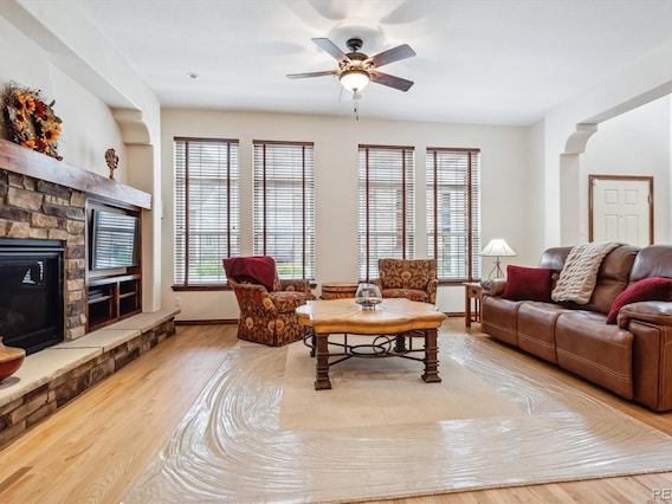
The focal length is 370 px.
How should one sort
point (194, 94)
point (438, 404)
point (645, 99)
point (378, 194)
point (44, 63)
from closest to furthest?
point (438, 404) → point (44, 63) → point (645, 99) → point (194, 94) → point (378, 194)

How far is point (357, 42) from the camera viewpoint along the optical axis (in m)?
3.25

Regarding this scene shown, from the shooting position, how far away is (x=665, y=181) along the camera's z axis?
5.35 m

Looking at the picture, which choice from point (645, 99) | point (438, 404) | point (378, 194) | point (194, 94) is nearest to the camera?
point (438, 404)

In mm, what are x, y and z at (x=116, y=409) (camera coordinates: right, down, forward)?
(-1440, 1039, 2475)

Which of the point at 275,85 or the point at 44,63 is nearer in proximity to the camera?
the point at 44,63

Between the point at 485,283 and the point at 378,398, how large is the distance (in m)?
2.47

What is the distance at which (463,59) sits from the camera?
369cm

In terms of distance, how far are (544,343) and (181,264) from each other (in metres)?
4.53

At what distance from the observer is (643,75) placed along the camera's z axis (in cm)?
361

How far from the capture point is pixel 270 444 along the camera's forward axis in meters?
1.97

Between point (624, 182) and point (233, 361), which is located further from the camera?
point (624, 182)

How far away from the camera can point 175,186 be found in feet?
17.1

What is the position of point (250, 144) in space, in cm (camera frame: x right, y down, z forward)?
(-121, -152, 527)

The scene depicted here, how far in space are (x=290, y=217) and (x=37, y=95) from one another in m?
3.03

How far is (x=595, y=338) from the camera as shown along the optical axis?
2569mm

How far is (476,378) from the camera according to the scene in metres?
2.89

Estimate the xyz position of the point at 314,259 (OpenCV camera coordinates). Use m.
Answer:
(-0.31, 0.11, 5.38)

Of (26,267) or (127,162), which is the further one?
(127,162)

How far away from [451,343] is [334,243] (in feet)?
7.32

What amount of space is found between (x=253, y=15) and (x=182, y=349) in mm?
3225

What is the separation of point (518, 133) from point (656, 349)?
4384 mm

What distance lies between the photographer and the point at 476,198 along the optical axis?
18.7ft
